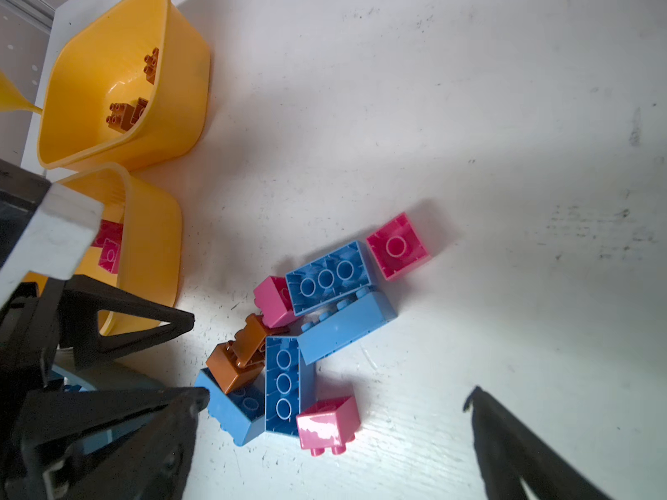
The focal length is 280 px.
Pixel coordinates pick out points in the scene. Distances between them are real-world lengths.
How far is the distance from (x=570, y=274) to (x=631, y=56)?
0.408 ft

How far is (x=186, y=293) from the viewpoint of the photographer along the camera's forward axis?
0.971 feet

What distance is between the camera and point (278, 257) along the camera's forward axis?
0.252 metres

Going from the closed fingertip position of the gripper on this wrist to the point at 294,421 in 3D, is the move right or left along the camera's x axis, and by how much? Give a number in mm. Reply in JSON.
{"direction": "left", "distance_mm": 29}

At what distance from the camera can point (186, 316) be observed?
22.1cm

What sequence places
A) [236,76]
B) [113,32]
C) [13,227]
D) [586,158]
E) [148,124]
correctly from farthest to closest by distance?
[113,32] > [236,76] > [148,124] > [586,158] > [13,227]

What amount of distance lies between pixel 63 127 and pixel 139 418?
42.3cm

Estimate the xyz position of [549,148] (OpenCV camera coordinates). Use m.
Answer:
(0.134, -0.059, 0.174)

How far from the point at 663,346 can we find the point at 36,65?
3.363ft

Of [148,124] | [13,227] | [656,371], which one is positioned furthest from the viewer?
[148,124]

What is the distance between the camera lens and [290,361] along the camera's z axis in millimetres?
207

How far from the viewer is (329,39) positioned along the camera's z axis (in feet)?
0.851

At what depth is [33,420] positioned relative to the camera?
0.115 metres

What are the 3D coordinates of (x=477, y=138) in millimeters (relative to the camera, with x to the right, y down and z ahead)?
(99, -72, 192)

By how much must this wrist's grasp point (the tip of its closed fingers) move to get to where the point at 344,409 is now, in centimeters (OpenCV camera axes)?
(0.6, 4.9, 9.2)

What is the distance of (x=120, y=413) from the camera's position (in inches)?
5.30

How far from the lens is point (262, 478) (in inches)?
9.07

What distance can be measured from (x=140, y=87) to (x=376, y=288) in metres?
0.420

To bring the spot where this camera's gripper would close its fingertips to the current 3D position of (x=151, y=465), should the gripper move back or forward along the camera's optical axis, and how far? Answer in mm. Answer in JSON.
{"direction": "back", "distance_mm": 22}

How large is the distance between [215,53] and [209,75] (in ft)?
0.097

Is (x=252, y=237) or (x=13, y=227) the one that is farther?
(x=252, y=237)

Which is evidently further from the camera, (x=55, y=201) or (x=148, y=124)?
(x=148, y=124)

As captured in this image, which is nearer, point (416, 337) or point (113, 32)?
point (416, 337)

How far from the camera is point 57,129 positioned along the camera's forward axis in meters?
0.371

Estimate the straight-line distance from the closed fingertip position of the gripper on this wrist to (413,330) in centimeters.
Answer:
11.3

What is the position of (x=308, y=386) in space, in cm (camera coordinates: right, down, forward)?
(-1.8, 9.3, 20.5)

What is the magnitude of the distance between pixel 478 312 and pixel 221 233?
23.9 cm
